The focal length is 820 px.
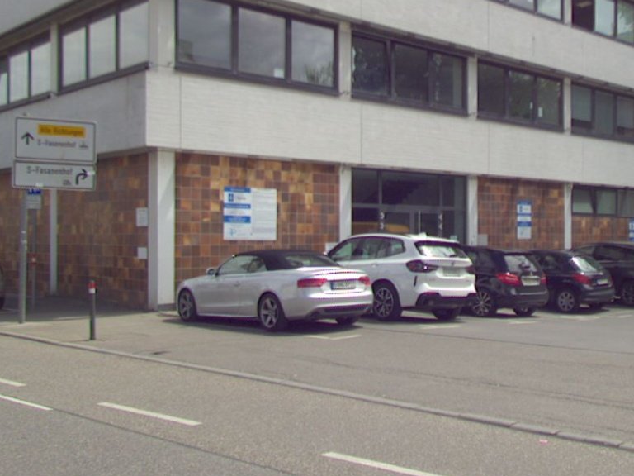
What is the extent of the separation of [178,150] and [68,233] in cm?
519

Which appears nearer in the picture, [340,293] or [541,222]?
[340,293]

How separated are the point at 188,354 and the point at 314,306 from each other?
95.2 inches

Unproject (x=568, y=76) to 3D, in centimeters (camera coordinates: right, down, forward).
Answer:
(875, -546, 2800)

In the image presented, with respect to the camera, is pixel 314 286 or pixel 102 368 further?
pixel 314 286

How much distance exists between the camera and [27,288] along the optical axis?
23470mm

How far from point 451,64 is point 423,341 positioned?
14.6 metres

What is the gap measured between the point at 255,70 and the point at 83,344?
506 inches

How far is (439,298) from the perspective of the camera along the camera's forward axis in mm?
14971

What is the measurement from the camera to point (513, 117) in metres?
29.7

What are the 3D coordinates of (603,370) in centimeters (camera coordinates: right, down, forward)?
(338, 151, 945)

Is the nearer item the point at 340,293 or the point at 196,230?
the point at 340,293

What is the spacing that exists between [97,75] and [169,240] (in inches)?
271

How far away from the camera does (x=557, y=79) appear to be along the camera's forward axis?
2805cm

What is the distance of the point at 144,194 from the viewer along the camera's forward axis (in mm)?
18452

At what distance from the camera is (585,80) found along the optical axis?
28.8 meters

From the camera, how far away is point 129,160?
18.9 metres

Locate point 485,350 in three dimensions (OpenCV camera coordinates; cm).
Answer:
(234, 152, 1126)

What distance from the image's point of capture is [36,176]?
16.1 meters

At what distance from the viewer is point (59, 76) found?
72.7ft

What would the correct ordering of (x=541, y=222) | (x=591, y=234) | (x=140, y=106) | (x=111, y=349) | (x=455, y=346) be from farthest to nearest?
(x=591, y=234) → (x=541, y=222) → (x=140, y=106) → (x=111, y=349) → (x=455, y=346)

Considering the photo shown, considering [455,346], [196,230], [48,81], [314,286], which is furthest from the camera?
[48,81]

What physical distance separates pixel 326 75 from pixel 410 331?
31.4ft
